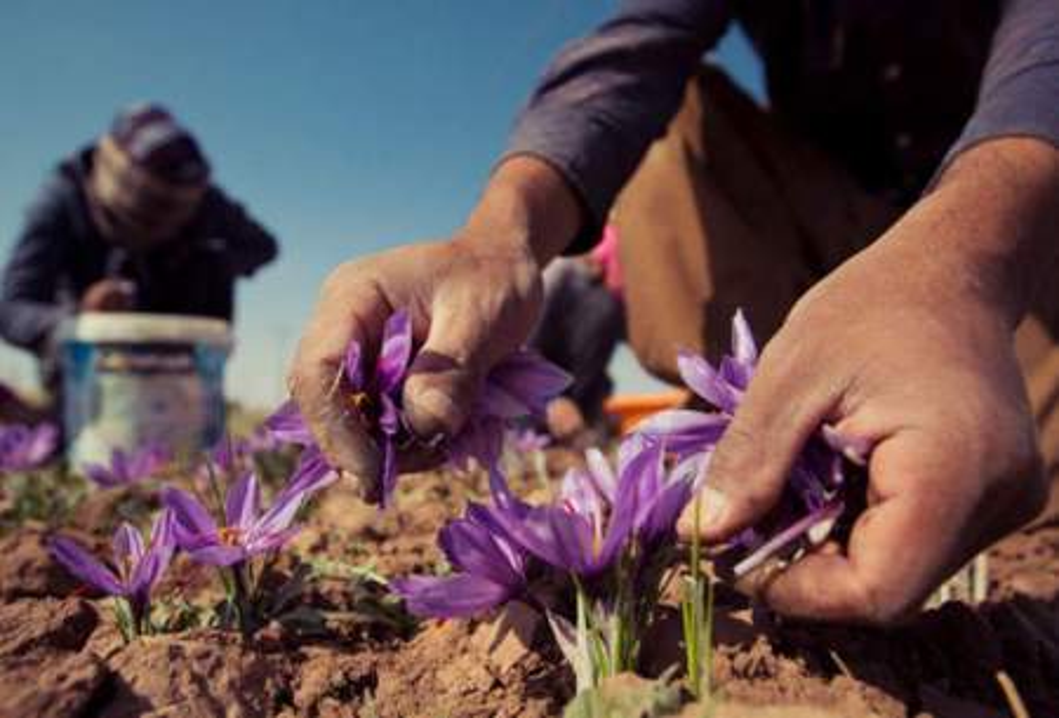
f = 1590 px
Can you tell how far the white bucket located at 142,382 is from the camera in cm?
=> 276.4
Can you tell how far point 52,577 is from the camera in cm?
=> 133.4
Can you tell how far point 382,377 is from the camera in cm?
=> 115.1
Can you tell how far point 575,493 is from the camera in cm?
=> 108.4
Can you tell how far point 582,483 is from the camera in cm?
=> 108.7
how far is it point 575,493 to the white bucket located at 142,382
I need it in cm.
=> 182.3
